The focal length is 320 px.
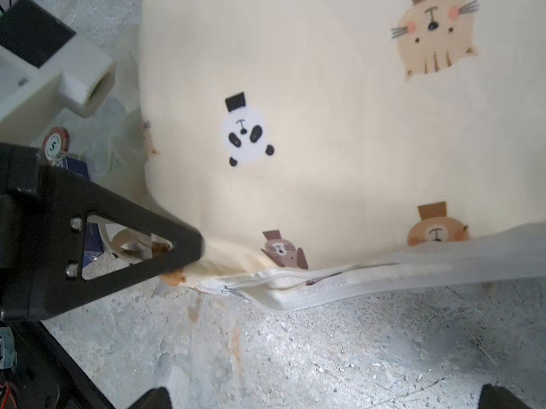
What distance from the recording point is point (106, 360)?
28.3 centimetres

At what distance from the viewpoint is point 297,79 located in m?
0.165

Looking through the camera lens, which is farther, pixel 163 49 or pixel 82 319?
pixel 82 319

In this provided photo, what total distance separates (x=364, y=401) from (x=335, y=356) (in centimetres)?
2.7

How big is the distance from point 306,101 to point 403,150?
0.054 m

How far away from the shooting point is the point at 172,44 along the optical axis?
0.187 m

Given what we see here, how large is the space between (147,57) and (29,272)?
4.66 inches

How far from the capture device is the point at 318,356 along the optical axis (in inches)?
7.44

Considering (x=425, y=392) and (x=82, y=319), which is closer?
(x=425, y=392)

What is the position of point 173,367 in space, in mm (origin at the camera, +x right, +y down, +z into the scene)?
(-74, 115, 245)

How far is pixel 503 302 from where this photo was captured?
0.144 meters

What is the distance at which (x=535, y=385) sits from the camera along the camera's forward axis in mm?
131

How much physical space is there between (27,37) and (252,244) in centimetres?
14.8

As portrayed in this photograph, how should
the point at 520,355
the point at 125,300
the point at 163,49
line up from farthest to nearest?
the point at 125,300 > the point at 163,49 > the point at 520,355

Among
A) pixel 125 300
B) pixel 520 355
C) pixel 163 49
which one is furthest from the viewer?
pixel 125 300

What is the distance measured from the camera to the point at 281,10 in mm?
163

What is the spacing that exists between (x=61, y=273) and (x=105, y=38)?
0.280 m

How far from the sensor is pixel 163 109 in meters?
0.194

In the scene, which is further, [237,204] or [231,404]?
[231,404]

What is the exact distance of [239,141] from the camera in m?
0.180

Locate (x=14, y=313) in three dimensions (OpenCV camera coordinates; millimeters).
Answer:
(-111, 45, 151)

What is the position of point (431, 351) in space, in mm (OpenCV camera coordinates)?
(85, 73, 157)

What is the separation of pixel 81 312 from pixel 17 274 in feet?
0.591
